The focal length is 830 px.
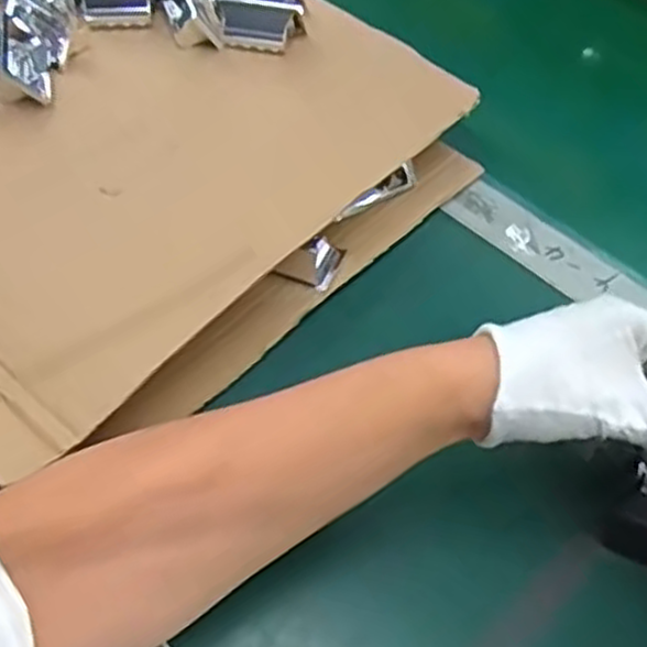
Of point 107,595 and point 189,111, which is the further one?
point 189,111

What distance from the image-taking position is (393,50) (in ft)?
1.925

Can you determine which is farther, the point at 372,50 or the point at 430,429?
the point at 372,50

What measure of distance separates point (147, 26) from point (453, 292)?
299mm

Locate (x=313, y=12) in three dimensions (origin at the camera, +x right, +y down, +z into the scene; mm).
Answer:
(-7, -229, 594)

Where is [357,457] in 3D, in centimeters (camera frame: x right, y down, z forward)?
(1.6, 5.9, 37.9)

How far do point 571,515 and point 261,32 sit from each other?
0.381m

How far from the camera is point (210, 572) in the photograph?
1.254 ft

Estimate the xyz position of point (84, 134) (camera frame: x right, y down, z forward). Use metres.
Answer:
(-0.158, -0.127, 0.555)

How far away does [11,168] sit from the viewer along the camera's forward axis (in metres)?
0.544

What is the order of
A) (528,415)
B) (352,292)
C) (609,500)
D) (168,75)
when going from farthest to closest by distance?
(168,75)
(352,292)
(609,500)
(528,415)

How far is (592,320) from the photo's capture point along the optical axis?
36.7 centimetres

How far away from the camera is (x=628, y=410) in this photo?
0.353 metres

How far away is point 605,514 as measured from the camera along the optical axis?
0.425 m

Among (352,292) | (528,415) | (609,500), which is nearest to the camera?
(528,415)

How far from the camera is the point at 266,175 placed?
2.014 ft

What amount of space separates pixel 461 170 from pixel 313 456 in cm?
27.3

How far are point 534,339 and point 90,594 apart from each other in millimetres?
221

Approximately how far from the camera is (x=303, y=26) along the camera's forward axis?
1.935 ft

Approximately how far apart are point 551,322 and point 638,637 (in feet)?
0.510

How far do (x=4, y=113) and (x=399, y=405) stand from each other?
0.345 meters

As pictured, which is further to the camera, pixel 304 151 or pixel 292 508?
pixel 304 151

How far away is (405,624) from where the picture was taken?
1.342ft
